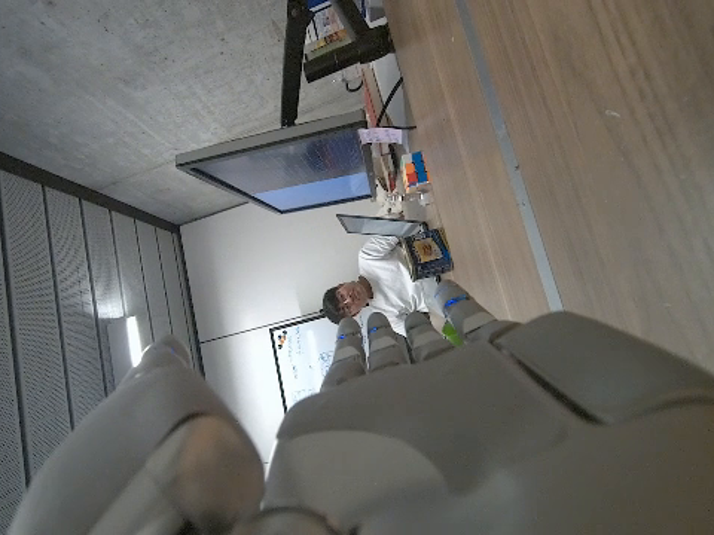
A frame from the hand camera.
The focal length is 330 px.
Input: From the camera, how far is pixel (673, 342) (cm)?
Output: 16.8 cm
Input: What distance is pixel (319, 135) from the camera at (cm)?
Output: 59.8 cm
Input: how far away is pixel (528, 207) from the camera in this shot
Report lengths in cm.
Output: 26.7 cm
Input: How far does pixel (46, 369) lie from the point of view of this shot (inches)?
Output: 47.3 in
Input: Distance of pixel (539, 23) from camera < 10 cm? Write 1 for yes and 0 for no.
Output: 0
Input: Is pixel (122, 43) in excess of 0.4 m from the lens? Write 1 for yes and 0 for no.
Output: 1
